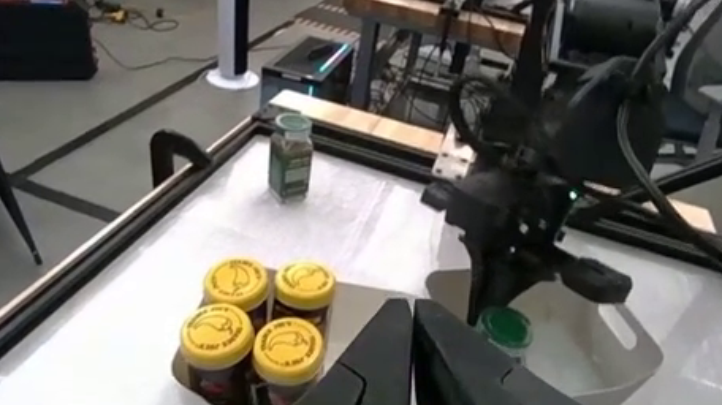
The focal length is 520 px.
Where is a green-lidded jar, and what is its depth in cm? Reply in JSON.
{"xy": [502, 323], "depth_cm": 40.7}
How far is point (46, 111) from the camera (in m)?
2.415
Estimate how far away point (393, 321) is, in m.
0.092
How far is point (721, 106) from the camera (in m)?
1.879
